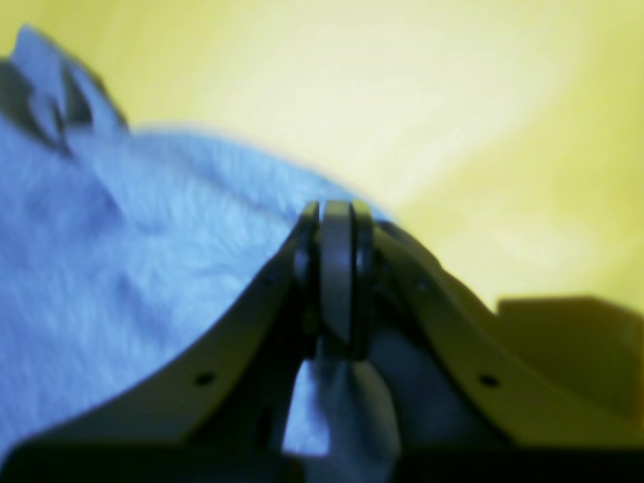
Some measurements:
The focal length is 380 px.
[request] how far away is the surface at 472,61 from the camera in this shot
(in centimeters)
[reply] Looks like 14.3 centimeters.
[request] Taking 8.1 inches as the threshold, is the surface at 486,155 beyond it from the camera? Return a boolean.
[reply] False
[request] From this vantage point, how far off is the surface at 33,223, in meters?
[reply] Maybe 0.168 meters.
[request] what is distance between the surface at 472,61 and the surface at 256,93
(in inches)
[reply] About 3.6 inches apart.
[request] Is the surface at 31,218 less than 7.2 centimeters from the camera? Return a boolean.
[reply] False
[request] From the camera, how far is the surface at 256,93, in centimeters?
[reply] 16.7 centimeters from the camera.
